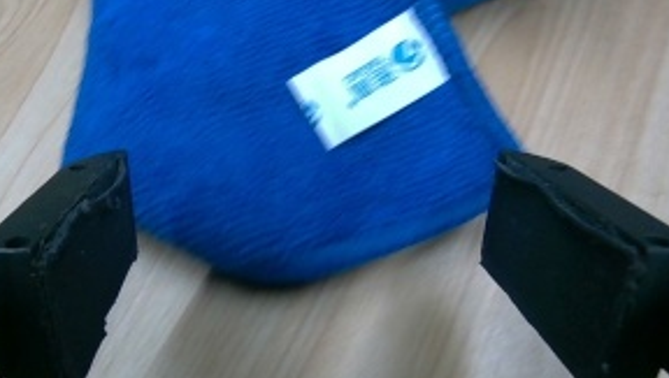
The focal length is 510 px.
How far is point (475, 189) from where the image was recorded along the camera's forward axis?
124mm

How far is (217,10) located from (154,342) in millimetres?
89

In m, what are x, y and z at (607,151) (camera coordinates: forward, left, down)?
(0.142, -0.072, -0.010)

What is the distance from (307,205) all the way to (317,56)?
40 mm

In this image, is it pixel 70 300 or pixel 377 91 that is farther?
pixel 377 91

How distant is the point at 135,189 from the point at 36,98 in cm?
5.7

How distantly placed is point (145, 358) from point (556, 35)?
14.7 cm

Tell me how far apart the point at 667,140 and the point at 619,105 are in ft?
0.049

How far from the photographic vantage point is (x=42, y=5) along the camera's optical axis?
15.4 cm

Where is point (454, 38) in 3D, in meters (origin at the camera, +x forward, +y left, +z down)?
(0.134, -0.030, -0.039)

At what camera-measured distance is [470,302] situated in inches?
4.77

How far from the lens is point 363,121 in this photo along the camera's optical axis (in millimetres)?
125

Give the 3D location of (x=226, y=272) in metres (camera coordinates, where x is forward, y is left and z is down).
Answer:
(0.118, 0.026, 0.020)

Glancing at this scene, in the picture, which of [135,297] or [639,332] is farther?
[135,297]

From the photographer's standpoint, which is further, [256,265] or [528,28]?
[528,28]

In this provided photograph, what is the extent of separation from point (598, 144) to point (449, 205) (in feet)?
0.163

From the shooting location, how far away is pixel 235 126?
12.5 cm

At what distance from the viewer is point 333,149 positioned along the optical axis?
4.87 inches

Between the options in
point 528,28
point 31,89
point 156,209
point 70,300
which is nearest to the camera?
point 70,300

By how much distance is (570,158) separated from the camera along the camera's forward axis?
140 mm

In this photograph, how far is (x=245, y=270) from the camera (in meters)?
0.115

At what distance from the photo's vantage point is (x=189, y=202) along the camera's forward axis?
11.2 cm

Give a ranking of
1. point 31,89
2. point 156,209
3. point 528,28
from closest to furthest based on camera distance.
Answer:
1. point 156,209
2. point 31,89
3. point 528,28
